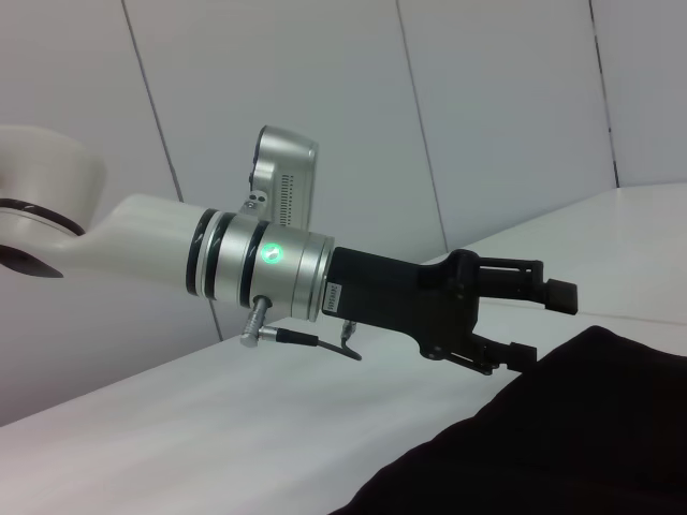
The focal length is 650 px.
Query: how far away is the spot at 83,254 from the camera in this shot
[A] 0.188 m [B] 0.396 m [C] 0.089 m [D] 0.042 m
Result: B
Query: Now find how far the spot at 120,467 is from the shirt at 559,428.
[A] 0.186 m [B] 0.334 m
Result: B
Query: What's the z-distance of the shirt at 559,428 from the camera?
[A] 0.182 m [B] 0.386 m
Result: B
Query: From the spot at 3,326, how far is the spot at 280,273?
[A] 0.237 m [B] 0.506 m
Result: B
